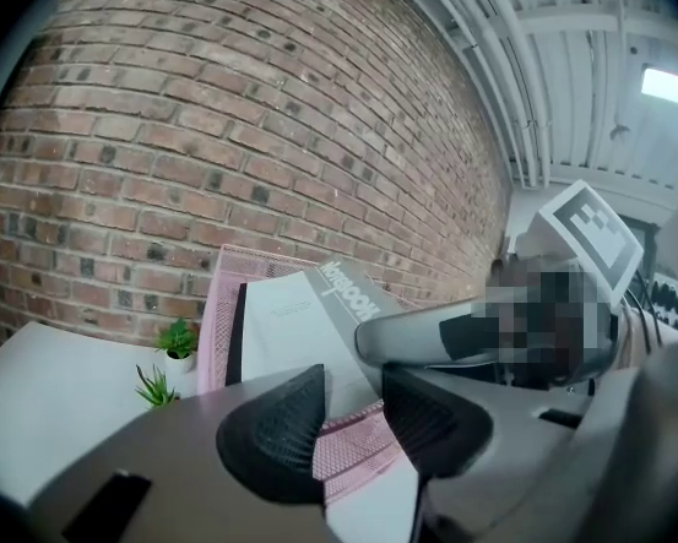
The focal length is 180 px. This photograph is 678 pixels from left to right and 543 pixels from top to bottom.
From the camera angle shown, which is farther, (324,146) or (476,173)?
(476,173)

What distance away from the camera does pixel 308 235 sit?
1.573ft

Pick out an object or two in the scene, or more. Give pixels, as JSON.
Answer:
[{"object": "notebook", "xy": [285, 335]}]

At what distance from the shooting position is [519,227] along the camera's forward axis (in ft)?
5.395

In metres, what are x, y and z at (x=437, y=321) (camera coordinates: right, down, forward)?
(0.050, 0.026, 0.085)

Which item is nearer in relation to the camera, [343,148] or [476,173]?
[343,148]

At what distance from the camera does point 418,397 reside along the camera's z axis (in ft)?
0.219

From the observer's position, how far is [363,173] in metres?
0.519

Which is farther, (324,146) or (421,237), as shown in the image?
(421,237)

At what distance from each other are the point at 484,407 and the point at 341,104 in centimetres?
63.5

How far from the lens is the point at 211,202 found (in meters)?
0.338

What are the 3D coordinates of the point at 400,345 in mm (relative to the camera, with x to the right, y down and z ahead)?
(33, 40, 92)

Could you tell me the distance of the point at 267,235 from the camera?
42.4cm

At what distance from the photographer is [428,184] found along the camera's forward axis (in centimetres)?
69.8

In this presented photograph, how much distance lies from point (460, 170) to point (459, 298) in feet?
2.966

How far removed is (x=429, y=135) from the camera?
0.632m

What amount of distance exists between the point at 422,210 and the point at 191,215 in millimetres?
777

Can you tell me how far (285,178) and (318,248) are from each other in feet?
0.651
